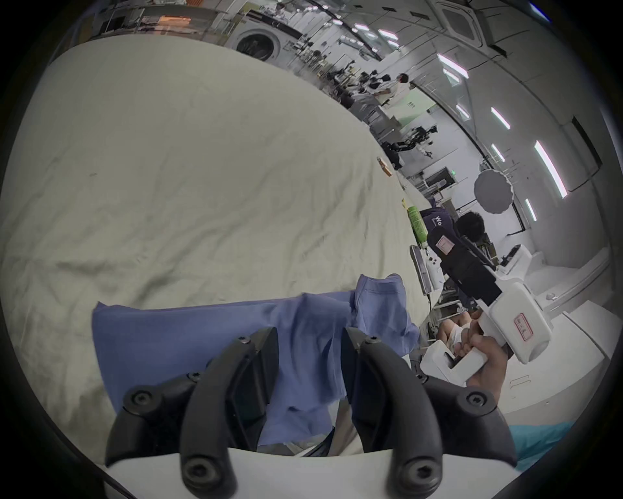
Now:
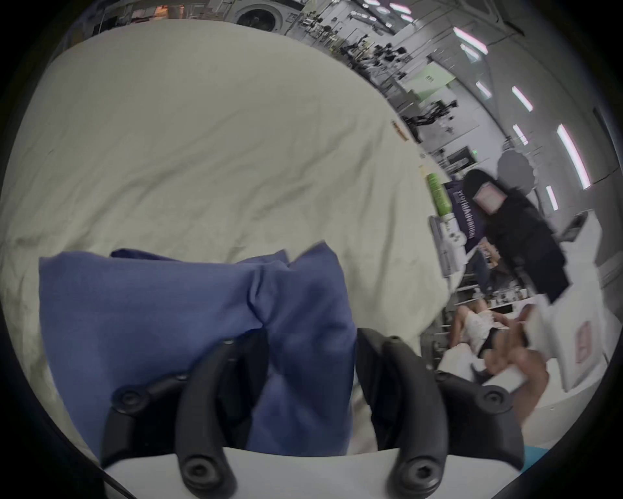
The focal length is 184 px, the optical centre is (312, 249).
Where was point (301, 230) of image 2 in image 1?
[326, 268]
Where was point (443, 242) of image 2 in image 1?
[423, 265]
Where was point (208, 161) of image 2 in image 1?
[262, 217]
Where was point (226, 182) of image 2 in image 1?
[278, 234]
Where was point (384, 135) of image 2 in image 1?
[373, 178]
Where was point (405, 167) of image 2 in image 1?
[390, 204]
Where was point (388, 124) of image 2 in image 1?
[375, 162]
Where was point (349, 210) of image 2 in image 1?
[353, 250]
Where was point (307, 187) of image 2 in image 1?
[326, 235]
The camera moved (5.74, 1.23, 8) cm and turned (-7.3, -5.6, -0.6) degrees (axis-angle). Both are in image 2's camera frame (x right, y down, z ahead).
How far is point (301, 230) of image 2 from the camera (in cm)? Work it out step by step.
In image 1: (326, 268)
Lens distortion: small
With the camera's turn undone = (326, 268) rotated by (7.3, 5.6, 0.6) degrees = (344, 245)
Parallax in x = 344 - 301 = 43 px
Pixels from centre = 344 - 312 = 32 px
Depth = (focal length · move right - pixels from centre · move ahead) / parallax = (184 · 5.74 - 32 · 8) / 43 = (1056.16 - 256) / 43 = 800.16 / 43 = 18.6 cm
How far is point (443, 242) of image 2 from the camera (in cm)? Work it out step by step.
In image 1: (423, 265)
Lens distortion: too large to triangulate
Estimated depth ≈ 42.5 cm
